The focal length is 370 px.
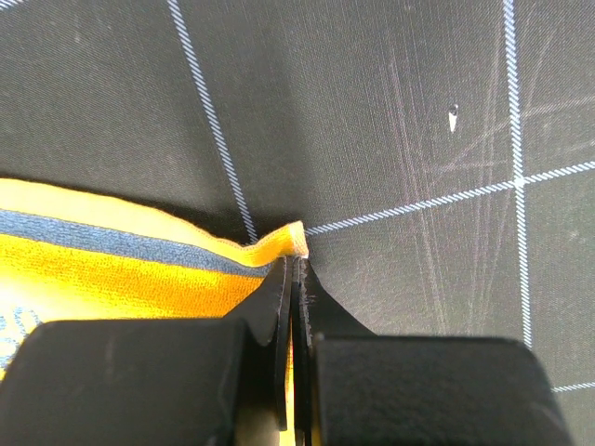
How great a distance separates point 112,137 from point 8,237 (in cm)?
6.3

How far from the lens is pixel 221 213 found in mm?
147

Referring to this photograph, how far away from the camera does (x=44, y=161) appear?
0.143 meters

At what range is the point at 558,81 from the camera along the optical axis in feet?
0.401

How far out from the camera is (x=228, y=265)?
149 mm

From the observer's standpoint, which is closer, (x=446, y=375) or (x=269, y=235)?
(x=446, y=375)

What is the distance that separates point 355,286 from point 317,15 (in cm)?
10.5

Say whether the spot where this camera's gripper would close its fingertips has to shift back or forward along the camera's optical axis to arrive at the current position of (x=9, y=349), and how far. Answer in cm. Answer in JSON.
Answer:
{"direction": "forward", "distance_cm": 2.3}

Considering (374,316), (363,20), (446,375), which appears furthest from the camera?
(374,316)

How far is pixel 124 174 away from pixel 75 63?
4.2 centimetres

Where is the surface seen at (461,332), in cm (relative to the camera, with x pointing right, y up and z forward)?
(7.3, -4.9, 16.2)

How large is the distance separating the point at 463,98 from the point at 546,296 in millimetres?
93

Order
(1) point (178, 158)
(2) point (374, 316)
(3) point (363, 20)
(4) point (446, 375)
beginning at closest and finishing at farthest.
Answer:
(4) point (446, 375) < (3) point (363, 20) < (1) point (178, 158) < (2) point (374, 316)

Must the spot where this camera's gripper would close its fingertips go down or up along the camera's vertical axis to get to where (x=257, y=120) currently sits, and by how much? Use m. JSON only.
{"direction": "up", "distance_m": 0.055}

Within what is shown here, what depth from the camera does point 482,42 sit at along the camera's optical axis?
119 millimetres

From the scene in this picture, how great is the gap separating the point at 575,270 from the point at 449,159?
74mm

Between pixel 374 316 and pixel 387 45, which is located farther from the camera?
pixel 374 316

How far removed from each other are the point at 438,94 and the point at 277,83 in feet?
0.185

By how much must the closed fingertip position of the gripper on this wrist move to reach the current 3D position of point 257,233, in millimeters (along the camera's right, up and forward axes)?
(-14, 13, 0)

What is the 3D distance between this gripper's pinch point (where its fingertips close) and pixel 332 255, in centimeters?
1.7

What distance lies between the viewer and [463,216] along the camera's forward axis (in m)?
0.142

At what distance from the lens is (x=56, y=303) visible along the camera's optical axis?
15.2 cm

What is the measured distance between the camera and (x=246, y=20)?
12.1 centimetres

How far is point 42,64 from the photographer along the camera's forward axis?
13.0 centimetres

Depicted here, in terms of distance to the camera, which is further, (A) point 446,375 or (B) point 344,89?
(B) point 344,89

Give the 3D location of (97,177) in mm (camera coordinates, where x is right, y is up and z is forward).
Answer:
(-81, 18, 145)

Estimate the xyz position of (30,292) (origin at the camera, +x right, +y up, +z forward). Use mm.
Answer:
(-112, -29, 150)
